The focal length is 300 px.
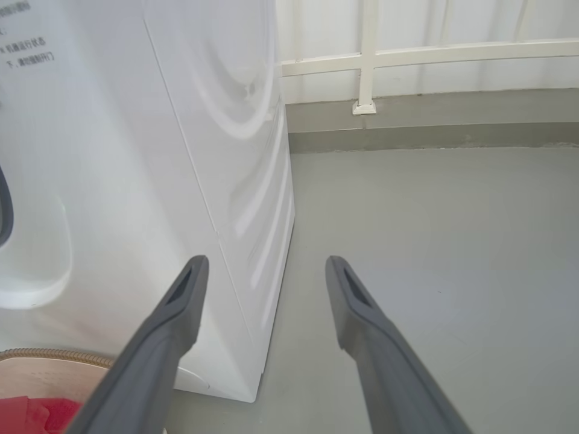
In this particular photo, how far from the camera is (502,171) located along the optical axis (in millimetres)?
790

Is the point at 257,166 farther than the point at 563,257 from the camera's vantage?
No

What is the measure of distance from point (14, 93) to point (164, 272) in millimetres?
135

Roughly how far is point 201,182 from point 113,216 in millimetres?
67

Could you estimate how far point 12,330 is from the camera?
339mm

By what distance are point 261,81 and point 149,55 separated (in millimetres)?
235

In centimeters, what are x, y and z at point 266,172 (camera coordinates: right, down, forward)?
(-3.1, -6.0, 40.6)

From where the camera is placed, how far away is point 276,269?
0.49 meters

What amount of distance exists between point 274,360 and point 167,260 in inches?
12.40

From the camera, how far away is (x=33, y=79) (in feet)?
0.40

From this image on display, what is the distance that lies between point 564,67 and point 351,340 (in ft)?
4.11

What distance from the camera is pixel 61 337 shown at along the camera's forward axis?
0.32m

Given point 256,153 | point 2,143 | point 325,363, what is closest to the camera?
point 2,143

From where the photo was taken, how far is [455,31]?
819 mm

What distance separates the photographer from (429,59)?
31.96 inches

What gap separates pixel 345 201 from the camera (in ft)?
2.41

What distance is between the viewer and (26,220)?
0.727 ft

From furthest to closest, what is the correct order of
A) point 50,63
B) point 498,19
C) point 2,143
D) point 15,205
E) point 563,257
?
point 498,19 > point 563,257 > point 15,205 > point 2,143 > point 50,63

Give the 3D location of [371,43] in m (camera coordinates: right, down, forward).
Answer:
(0.216, -0.459, 0.791)

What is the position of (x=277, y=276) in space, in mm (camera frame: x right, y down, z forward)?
(-20, 102, 491)

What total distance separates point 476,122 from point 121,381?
100.0 centimetres

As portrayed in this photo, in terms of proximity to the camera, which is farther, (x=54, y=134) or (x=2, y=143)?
(x=2, y=143)
